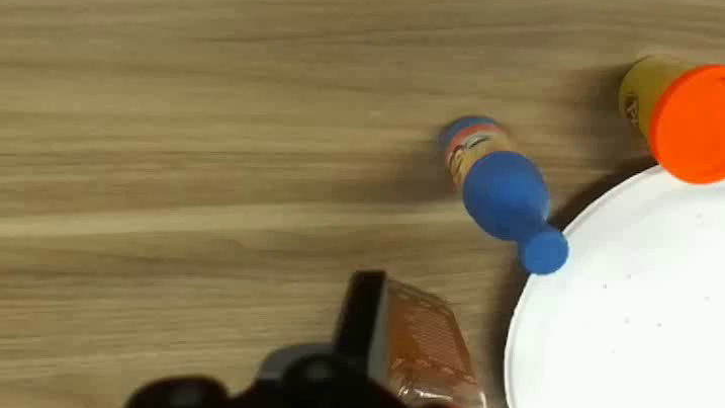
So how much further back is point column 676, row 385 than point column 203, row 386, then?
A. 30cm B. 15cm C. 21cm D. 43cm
A.
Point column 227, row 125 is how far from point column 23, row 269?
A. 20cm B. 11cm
B.
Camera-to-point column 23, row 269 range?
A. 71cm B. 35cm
B.
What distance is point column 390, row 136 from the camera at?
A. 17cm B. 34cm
B.
